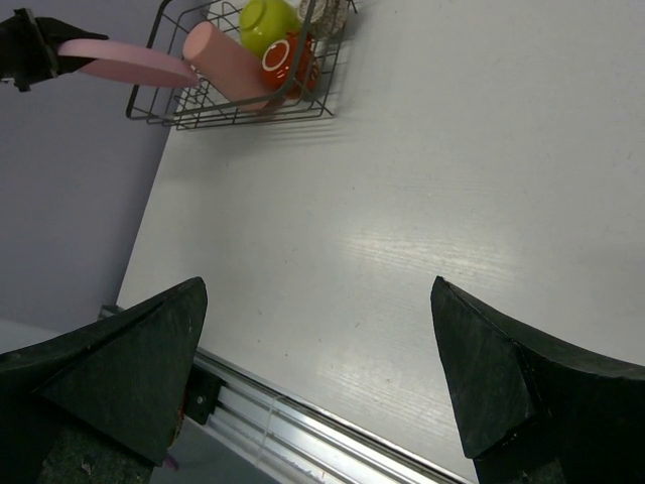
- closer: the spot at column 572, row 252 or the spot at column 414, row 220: The spot at column 572, row 252.
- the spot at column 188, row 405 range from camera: 23.4 inches.
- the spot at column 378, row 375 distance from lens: 17.8 inches.
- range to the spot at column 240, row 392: 21.9 inches.
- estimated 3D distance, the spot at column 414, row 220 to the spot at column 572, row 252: 6.6 inches.
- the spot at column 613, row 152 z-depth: 14.7 inches.
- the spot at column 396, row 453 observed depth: 16.6 inches.
